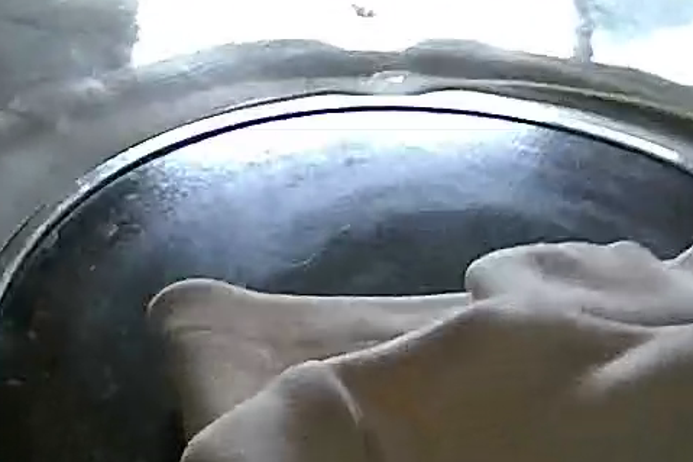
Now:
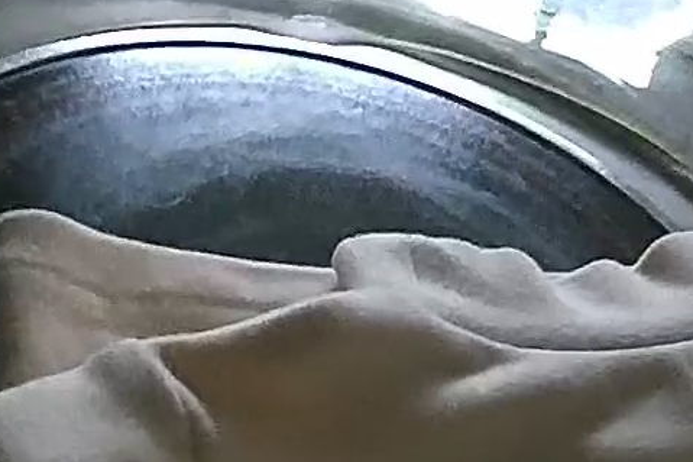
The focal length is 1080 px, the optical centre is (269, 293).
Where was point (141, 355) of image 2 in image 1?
[319, 374]
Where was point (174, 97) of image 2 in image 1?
[284, 167]
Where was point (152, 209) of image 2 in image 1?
[290, 269]
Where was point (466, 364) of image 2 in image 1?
[606, 348]
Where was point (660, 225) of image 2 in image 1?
out of view
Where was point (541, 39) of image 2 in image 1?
[597, 54]
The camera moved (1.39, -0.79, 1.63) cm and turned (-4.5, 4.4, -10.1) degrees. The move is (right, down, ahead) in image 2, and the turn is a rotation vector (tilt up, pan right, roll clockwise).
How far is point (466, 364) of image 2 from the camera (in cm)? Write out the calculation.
In image 1: (606, 348)
Lens distortion: too large to triangulate
Depth by eye ≈ 19.9 cm
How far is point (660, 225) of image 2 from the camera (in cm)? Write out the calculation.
In image 1: out of view, so can't triangulate
Depth by eye ≈ 29.7 cm
